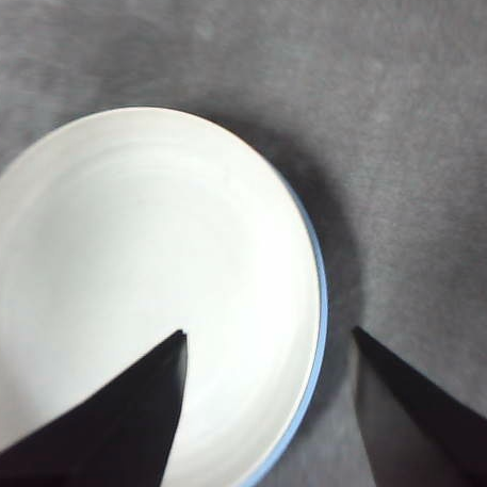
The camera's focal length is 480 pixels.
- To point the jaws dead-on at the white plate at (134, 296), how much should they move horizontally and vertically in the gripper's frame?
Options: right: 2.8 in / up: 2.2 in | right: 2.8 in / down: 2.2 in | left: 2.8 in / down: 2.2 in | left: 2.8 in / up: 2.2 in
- left: 2.8 in / down: 2.2 in
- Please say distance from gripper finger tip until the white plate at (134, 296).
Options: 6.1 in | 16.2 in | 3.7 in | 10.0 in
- 6.1 in
